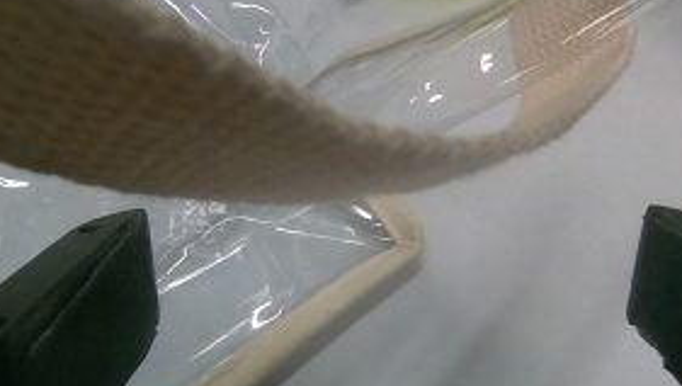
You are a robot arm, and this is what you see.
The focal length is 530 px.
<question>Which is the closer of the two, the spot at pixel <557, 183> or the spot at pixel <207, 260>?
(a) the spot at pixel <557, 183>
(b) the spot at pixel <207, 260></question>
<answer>(b) the spot at pixel <207, 260></answer>
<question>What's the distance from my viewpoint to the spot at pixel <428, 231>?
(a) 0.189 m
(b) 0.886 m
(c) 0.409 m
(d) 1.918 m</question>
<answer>(a) 0.189 m</answer>
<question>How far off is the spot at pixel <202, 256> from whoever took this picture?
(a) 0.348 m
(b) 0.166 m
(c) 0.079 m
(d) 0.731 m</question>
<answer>(b) 0.166 m</answer>
